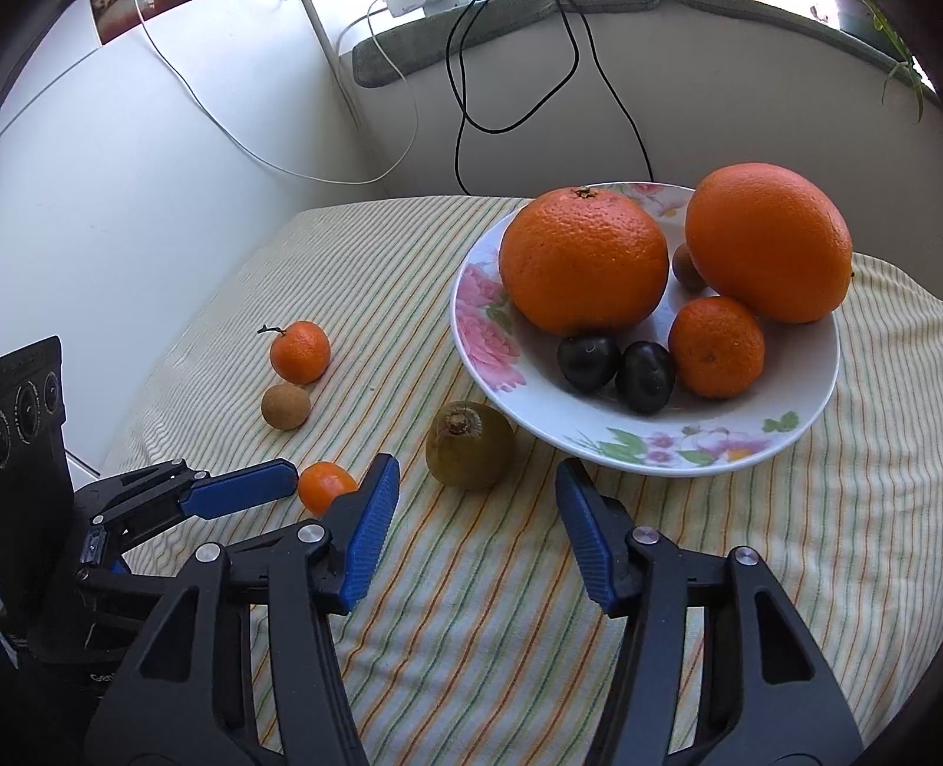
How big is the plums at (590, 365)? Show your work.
Actual span ≈ 2.1 cm
Endpoints: (584, 335), (596, 391)
Span in pixels = √((596 - 584)² + (391 - 335)²) = 57 px
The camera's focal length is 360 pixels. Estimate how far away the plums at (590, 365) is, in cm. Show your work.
Distance = focal length × actual span / span in pixels = 360 × 2.1 / 57 = 13.3 cm
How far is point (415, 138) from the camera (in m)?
0.442
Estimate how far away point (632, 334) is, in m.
0.151
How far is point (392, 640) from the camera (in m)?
0.101
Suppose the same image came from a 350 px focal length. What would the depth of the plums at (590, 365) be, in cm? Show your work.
Distance = focal length × actual span / span in pixels = 350 × 2.1 / 57 = 12.9 cm
